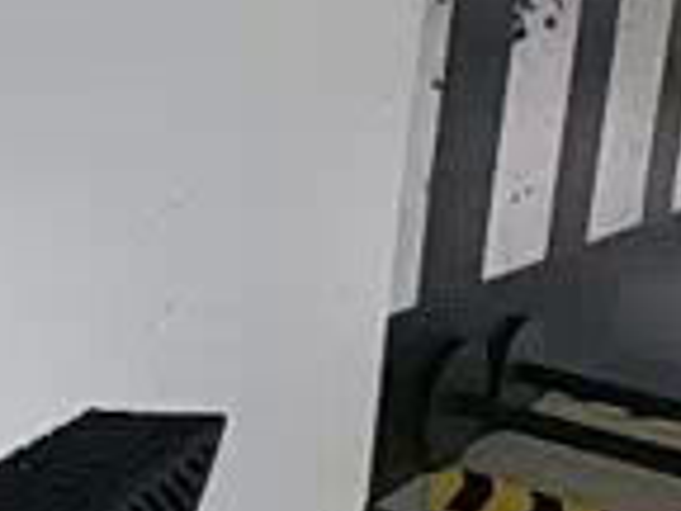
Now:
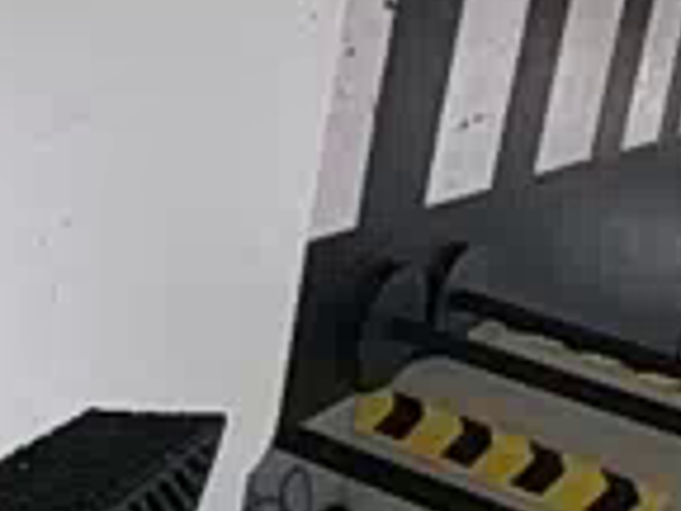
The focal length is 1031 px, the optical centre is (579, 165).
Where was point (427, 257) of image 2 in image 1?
[487, 332]
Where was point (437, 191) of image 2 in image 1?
[493, 265]
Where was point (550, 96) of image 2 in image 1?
[598, 164]
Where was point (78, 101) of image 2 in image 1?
[176, 190]
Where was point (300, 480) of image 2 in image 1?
out of view
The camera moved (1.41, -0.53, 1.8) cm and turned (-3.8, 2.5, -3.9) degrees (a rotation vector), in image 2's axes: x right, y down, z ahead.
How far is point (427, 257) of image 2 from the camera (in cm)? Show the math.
Match in image 1: (487, 332)
Lens distortion: small
Corrected for the turn = (487, 332) rotated by (3.8, -2.5, 3.9) degrees = (434, 255)
Disparity in x = 434 - 427 = 7 px, too small to triangulate
Depth ≈ 273.3 cm
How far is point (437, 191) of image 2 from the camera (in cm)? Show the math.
Match in image 1: (493, 265)
Lens distortion: small
Corrected for the turn = (493, 265) rotated by (3.8, -2.5, 3.9) degrees = (444, 189)
Disparity in x = 444 - 437 = 7 px, too small to triangulate
Depth ≈ 268.6 cm
